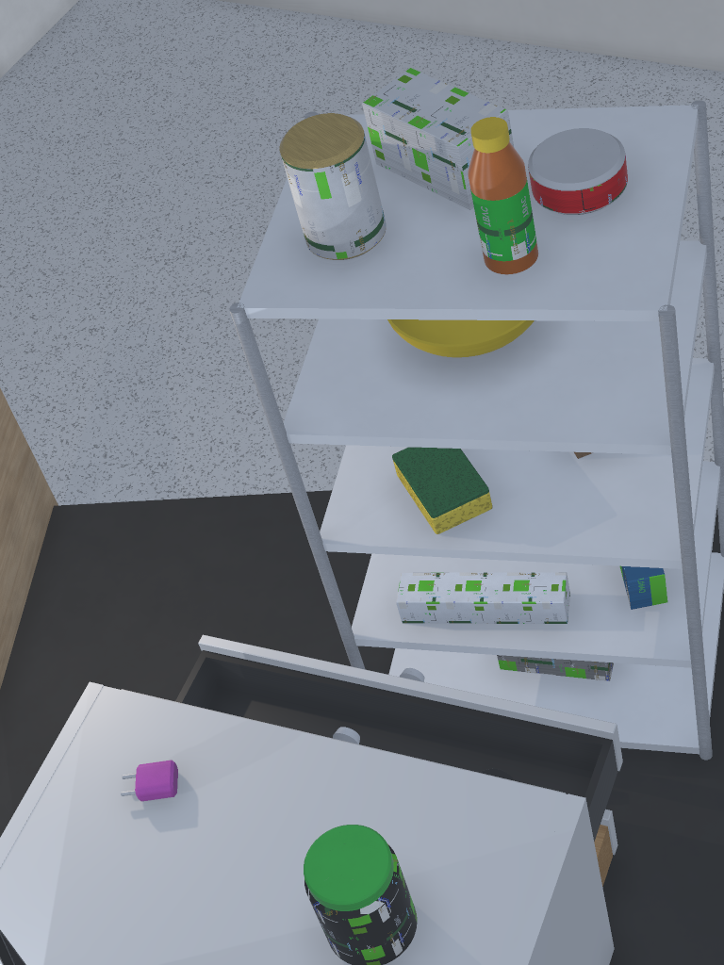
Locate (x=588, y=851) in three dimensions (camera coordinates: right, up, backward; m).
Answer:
(0.209, -0.340, -1.563)

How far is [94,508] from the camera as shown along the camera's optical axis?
230.2 centimetres

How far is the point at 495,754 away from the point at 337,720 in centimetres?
18.2

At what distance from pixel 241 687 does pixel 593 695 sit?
398 mm

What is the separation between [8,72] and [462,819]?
144.31 inches

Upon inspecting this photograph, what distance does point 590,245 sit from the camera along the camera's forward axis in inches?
57.24

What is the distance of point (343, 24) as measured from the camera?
4.553 m

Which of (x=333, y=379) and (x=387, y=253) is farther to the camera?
(x=333, y=379)

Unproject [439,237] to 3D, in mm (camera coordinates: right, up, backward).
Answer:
(69, 216, -1500)

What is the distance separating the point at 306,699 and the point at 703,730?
42.9 centimetres

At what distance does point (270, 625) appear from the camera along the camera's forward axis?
210.5 cm

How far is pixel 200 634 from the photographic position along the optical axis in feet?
6.945

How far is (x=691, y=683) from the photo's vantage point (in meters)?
1.912

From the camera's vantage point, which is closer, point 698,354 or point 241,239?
point 698,354

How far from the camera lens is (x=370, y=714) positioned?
1832 mm

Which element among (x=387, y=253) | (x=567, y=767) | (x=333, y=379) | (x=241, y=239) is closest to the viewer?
(x=387, y=253)

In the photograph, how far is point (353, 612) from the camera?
209.3 cm
